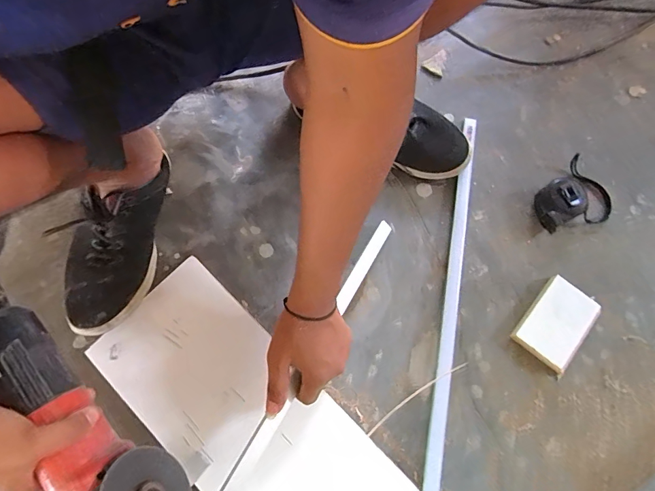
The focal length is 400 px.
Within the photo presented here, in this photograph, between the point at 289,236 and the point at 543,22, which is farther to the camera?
the point at 543,22

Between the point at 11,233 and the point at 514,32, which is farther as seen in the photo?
the point at 514,32

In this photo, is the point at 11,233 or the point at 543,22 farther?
the point at 543,22

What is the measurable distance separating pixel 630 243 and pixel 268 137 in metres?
0.516

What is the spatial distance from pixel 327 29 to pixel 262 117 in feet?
1.278

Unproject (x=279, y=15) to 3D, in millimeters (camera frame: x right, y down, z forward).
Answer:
(-42, -203, 354)

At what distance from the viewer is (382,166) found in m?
0.311

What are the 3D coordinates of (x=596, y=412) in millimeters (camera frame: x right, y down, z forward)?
(322, 200, 470)

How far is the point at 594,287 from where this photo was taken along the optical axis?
0.500m

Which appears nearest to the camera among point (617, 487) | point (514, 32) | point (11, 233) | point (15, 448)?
point (15, 448)

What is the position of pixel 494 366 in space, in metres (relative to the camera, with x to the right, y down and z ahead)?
(0.207, 0.150, 0.490)

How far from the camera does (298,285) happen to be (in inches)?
15.64

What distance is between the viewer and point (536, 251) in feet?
1.717

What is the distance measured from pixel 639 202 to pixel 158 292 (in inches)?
25.46

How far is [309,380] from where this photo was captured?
41.3 cm

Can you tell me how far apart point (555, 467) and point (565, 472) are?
0.041ft

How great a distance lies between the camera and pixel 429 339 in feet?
1.633

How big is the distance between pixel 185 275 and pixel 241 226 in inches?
3.89

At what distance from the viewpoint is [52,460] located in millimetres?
350

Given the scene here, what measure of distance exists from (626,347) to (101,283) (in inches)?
25.21

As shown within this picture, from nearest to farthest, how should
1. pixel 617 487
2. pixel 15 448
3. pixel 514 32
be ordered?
pixel 15 448
pixel 617 487
pixel 514 32

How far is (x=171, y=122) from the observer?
1.983 feet

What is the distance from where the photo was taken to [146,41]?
347 mm
